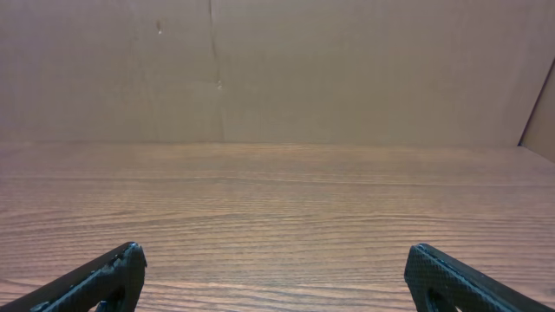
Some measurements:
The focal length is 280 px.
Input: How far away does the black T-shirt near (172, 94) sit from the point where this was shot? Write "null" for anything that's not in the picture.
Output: null
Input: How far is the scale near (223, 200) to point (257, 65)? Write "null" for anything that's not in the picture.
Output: null
